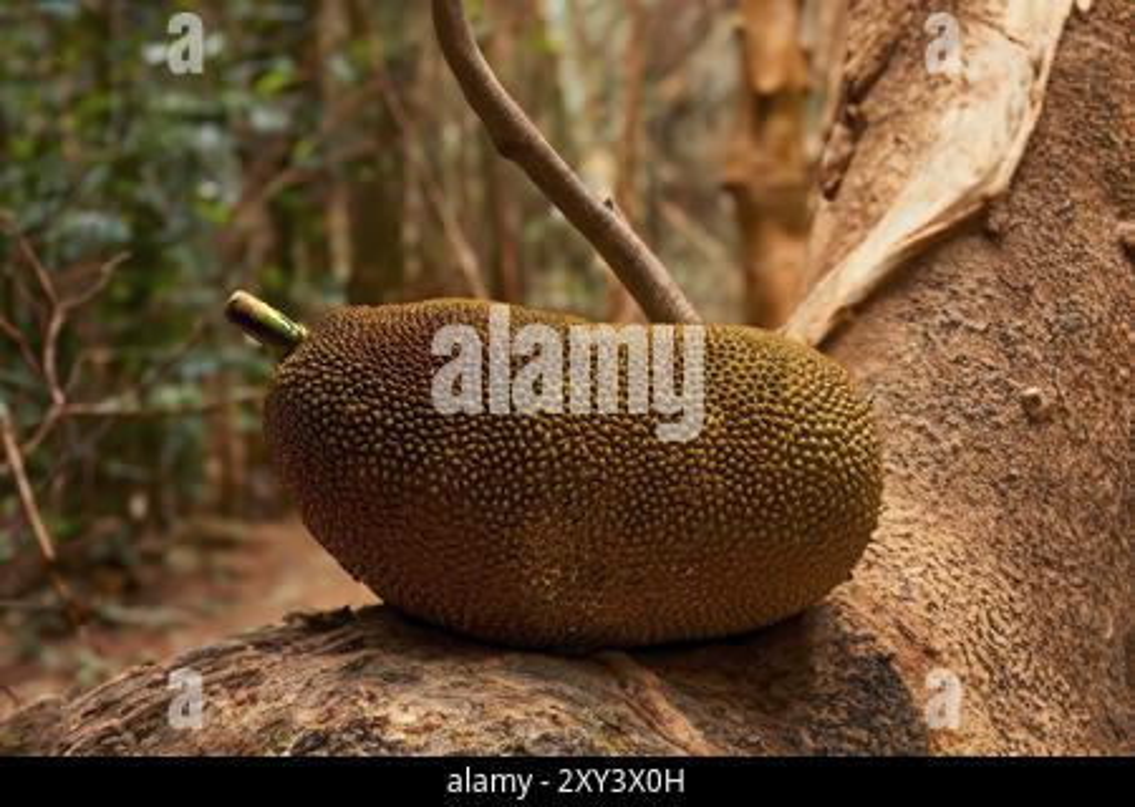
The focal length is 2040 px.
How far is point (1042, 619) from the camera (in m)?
1.463
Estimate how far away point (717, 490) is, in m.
1.299
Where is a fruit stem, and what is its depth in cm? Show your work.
Position in the image: (263, 324)
Opposite edges: (225, 303), (301, 341)
Apparent span = sqrt((301 - 225)**2 + (341 - 303)**2) = 85 px
Physical span ~ 5.6 cm
Depth = focal length * physical span / apparent span = 2040 * 5.6 / 85 = 134.4 cm
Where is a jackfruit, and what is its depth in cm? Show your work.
Position in the image: (576, 482)
Opposite edges: (268, 442), (873, 513)
Apparent span = sqrt((873 - 268)**2 + (513 - 442)**2) = 609 px
Physical span ~ 39.0 cm
Depth = focal length * physical span / apparent span = 2040 * 39.0 / 609 = 130.6 cm
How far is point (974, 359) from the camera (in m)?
1.570
